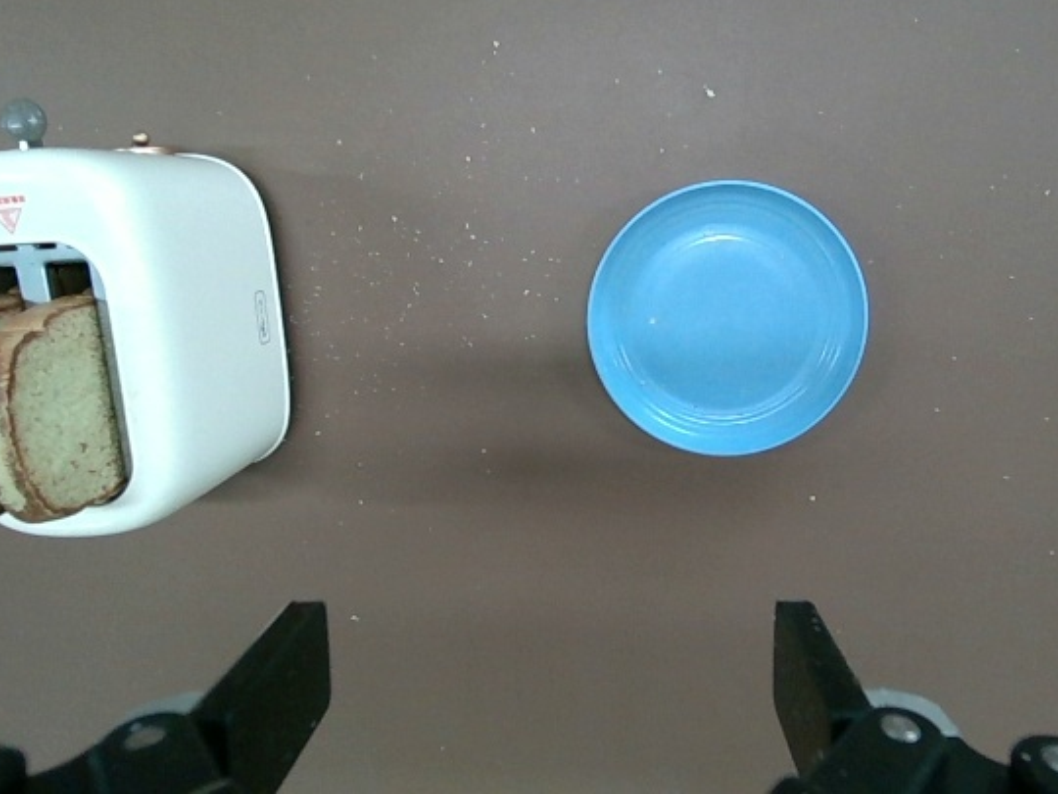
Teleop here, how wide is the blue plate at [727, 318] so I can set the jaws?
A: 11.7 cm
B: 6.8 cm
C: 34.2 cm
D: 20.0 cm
D: 20.0 cm
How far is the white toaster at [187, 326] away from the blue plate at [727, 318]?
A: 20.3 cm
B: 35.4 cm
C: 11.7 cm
B: 35.4 cm
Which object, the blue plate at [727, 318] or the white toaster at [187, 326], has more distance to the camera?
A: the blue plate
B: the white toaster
A: the blue plate
